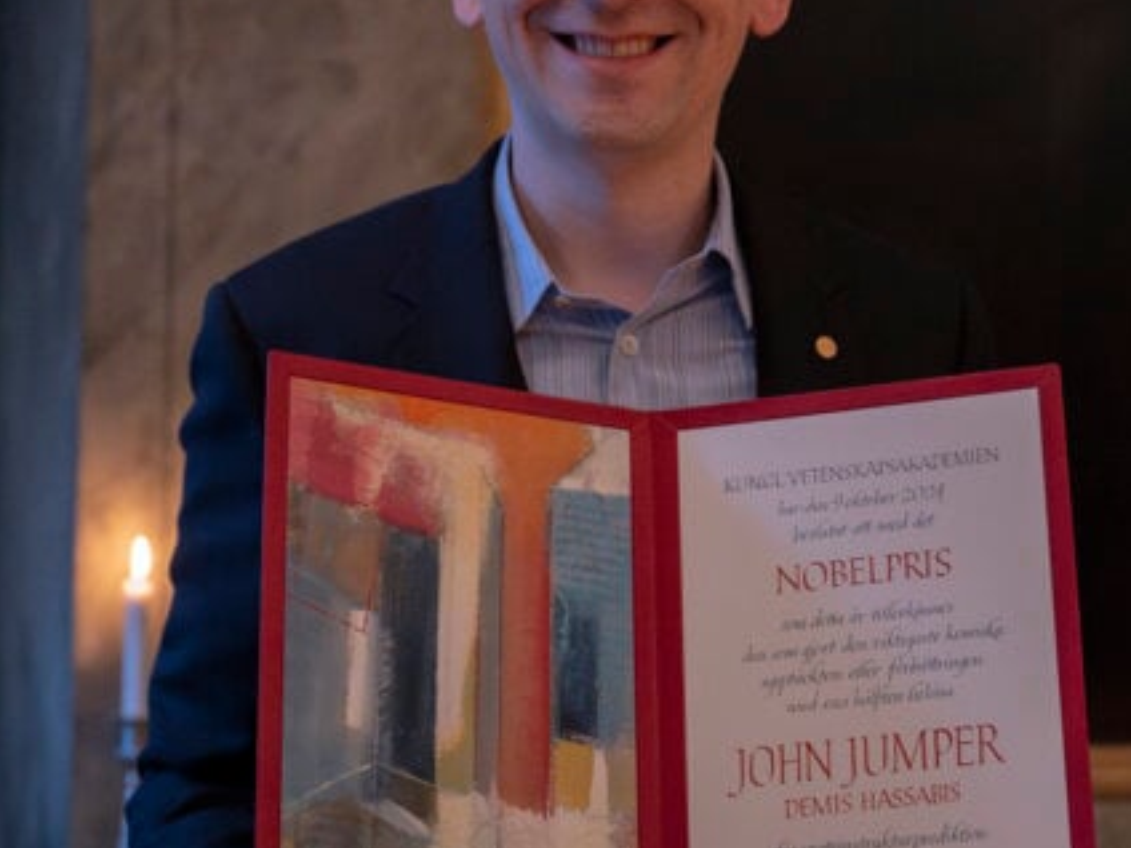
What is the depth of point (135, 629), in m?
4.41
